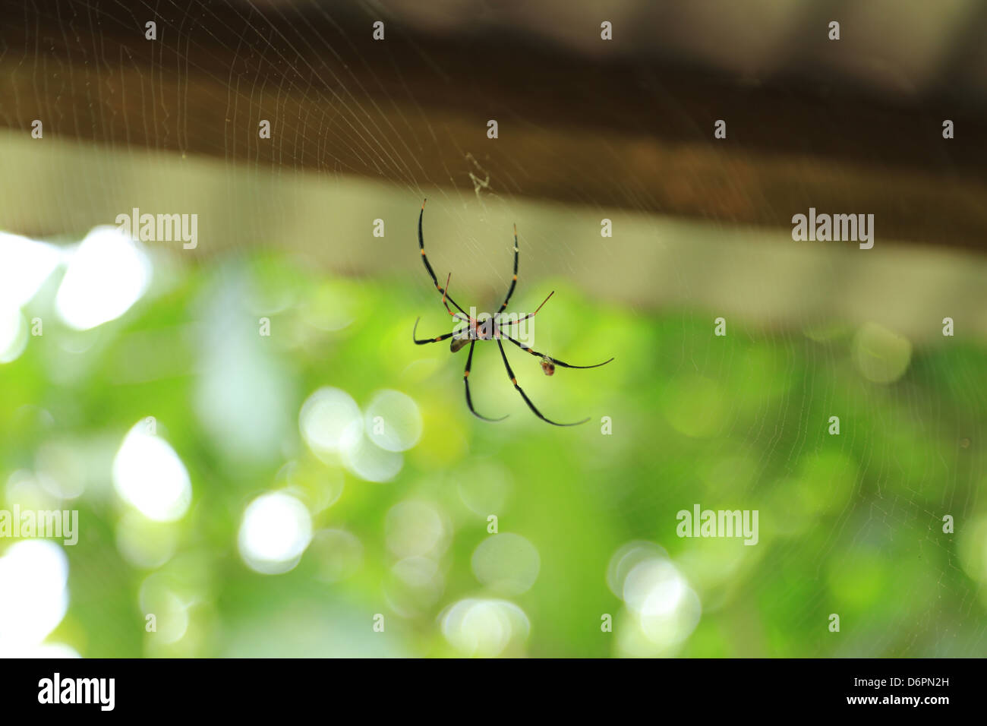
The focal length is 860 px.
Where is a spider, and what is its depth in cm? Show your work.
Position in the image: (490, 334)
Opposite edges: (420, 213), (573, 424)
Size in pixels = √((573 − 420)² + (424 − 213)²) = 261 px
True size ≈ 14.0 cm
Depth = focal length × true size ÷ size in pixels = 860 × 14.0 ÷ 261 = 46.1 cm
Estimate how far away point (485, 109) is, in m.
0.296
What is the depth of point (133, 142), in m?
0.289
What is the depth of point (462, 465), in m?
0.590
